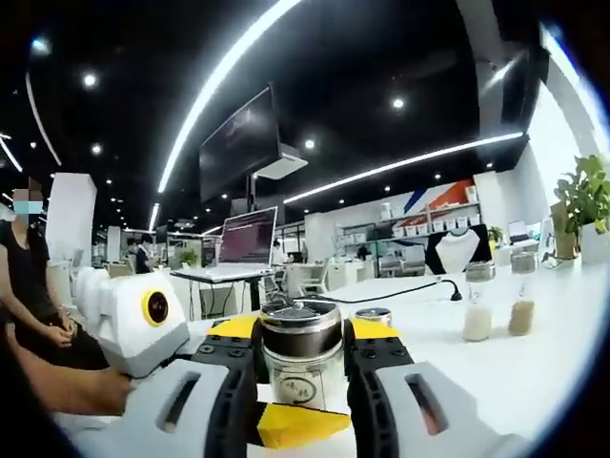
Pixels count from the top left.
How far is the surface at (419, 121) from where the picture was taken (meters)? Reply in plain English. I'd estimate 2.65 m.
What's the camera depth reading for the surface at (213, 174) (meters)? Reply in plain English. The depth is 0.89 m.
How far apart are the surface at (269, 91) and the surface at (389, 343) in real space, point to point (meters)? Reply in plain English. It comes to 0.85 m.
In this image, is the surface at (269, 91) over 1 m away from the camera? no
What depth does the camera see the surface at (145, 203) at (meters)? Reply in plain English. 4.75 m or so.
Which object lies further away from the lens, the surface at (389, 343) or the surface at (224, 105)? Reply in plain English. The surface at (224, 105) sits farther back.
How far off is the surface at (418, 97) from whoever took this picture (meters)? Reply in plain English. It's 2.12 m away.
